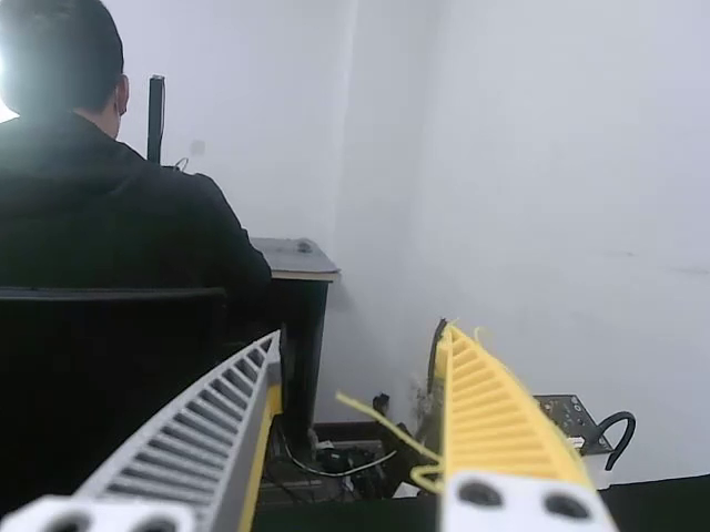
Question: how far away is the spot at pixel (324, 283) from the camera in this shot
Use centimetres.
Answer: 183 centimetres

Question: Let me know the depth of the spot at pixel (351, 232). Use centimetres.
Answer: 182 centimetres

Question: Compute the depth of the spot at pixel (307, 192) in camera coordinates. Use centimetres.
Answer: 182 centimetres

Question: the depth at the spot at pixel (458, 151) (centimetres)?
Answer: 146 centimetres

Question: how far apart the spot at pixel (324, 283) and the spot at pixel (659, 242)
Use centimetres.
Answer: 117 centimetres

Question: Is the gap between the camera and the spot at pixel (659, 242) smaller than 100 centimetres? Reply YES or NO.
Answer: YES

